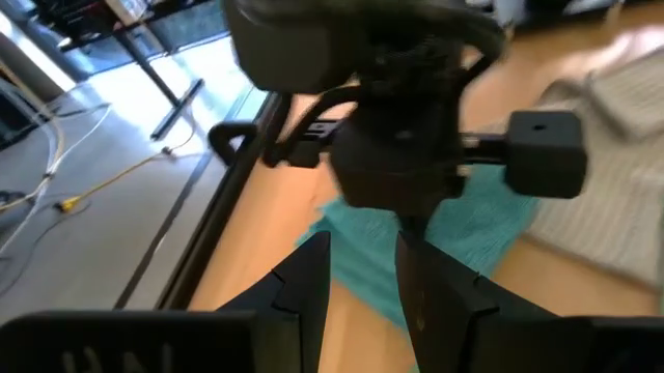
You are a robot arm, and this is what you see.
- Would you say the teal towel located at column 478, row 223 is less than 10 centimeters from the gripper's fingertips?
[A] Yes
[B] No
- [B] No
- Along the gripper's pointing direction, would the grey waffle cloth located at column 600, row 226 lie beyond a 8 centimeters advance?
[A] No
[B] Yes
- [B] Yes
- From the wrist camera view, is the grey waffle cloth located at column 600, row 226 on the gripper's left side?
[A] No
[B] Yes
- [A] No
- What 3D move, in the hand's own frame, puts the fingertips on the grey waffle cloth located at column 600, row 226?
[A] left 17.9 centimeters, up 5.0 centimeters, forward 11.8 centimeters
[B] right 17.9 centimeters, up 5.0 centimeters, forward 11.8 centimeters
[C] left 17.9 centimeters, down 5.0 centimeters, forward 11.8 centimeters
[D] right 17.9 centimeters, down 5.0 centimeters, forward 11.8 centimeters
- [D] right 17.9 centimeters, down 5.0 centimeters, forward 11.8 centimeters
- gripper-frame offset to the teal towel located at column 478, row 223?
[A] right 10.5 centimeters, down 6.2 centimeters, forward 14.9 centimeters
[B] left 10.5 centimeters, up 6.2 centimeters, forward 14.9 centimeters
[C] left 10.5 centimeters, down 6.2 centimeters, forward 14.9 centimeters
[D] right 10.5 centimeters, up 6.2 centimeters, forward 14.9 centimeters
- [A] right 10.5 centimeters, down 6.2 centimeters, forward 14.9 centimeters
